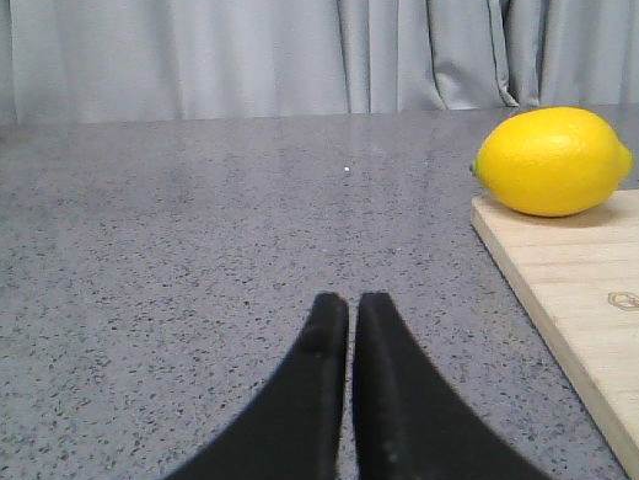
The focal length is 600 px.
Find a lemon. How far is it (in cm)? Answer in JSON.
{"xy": [556, 160], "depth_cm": 34.5}
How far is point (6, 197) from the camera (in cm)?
47.8
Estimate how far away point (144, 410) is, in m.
0.250
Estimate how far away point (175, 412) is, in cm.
24.9
